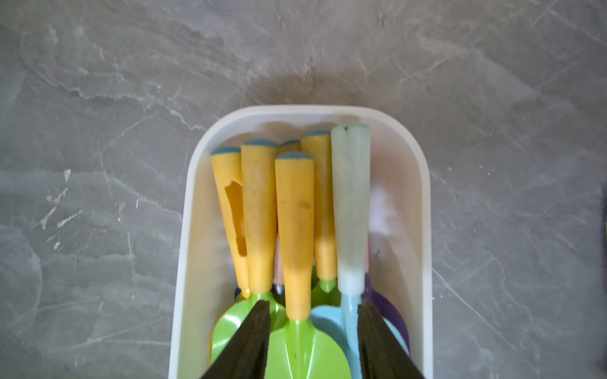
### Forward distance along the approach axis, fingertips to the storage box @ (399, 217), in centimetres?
Still 7.9 centimetres.

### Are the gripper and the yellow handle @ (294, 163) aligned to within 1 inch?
no

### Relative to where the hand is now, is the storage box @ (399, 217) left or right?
Right for the storage box @ (399, 217).

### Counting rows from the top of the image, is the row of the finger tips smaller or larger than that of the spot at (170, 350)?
The row number is smaller for the finger tips.

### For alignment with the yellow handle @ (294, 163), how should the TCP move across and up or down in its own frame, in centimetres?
The sideways and vertical offset from the gripper's axis to the yellow handle @ (294, 163) is 1.0 centimetres left and 4.3 centimetres up.

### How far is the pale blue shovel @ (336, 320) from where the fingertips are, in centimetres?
6.7 centimetres.

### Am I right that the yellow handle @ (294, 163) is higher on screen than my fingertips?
Yes.

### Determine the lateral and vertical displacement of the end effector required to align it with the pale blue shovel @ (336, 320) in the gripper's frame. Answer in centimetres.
It's 1.8 centimetres right and 5.5 centimetres down in the gripper's frame.

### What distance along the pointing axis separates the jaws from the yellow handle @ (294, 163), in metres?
Estimated 0.062 metres.

